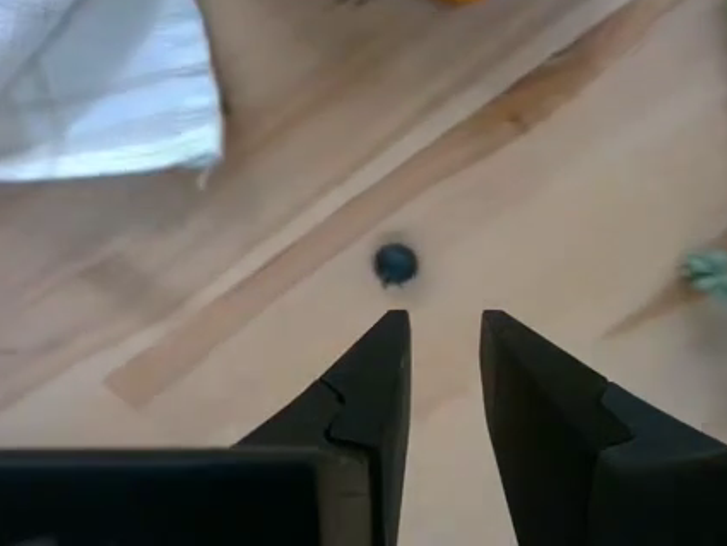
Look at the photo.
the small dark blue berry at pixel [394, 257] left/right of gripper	left
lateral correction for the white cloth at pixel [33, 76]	left
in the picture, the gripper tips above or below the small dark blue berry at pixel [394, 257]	below
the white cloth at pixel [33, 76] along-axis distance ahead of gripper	5.7 cm
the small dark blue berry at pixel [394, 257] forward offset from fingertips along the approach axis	7.5 cm
